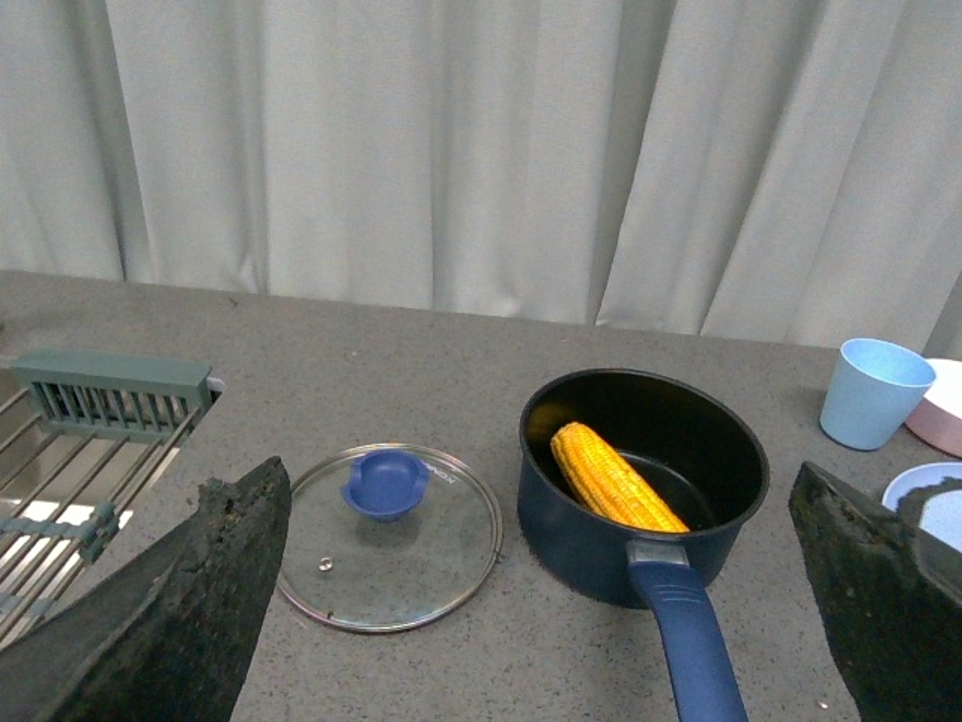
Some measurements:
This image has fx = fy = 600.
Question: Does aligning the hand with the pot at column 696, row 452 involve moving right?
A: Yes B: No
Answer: A

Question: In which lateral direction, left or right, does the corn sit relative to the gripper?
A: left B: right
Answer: B

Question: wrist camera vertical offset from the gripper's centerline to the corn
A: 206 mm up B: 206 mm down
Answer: B

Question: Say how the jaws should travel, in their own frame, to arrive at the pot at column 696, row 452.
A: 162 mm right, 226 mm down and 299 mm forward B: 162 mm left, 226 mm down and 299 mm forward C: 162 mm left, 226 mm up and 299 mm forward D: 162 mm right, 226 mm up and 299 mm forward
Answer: A

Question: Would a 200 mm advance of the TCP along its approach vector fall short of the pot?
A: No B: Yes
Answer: B

